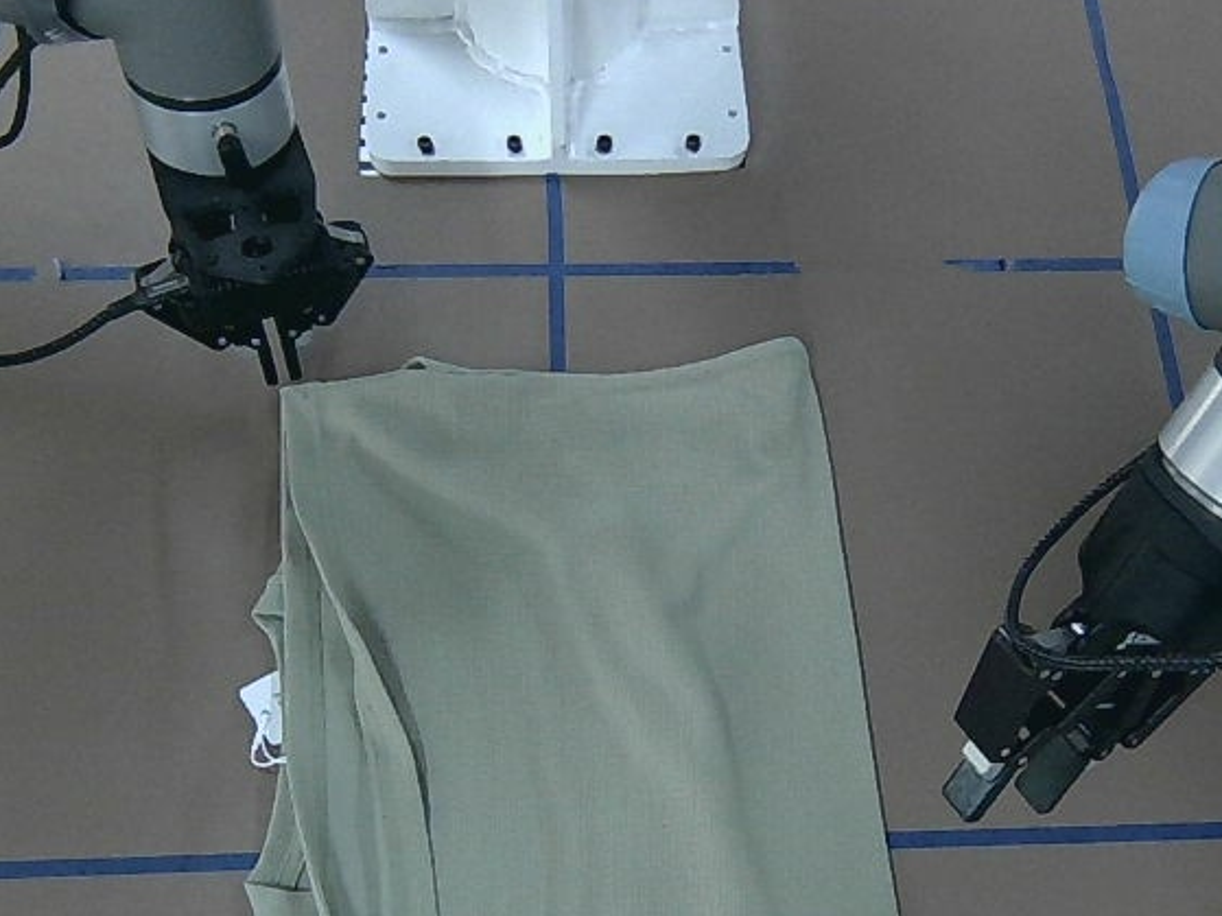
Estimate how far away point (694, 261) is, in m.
1.010
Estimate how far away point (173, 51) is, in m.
0.675
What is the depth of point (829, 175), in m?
1.047
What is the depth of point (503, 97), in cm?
103.8
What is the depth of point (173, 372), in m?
0.959
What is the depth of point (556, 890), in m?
0.816
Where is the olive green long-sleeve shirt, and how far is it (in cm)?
(576, 875), 81.8 cm
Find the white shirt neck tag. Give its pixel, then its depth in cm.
(263, 698), 85.8 cm
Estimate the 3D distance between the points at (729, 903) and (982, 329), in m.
0.436
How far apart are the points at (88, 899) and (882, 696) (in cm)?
45.4
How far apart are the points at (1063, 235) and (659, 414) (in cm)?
32.1
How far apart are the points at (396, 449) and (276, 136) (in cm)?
22.0
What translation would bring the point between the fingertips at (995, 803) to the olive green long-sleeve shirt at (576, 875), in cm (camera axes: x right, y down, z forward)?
-20.4, 5.0, 10.9
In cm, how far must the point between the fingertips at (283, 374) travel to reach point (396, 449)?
8.4
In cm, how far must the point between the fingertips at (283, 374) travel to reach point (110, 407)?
11.2
